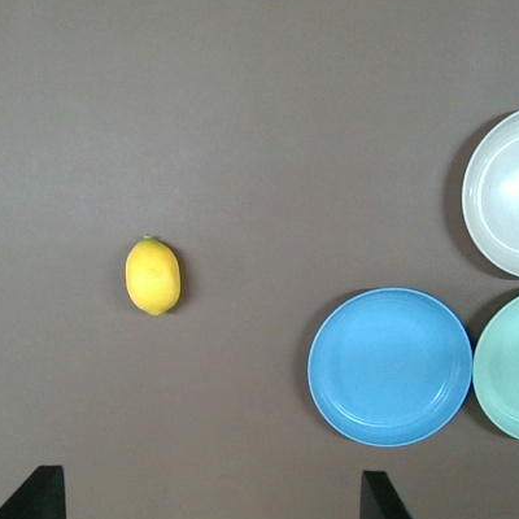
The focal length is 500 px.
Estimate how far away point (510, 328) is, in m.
0.602
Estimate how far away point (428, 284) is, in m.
0.612
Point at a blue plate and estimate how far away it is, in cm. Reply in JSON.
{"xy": [391, 366], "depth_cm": 62.4}
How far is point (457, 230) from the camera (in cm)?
60.0
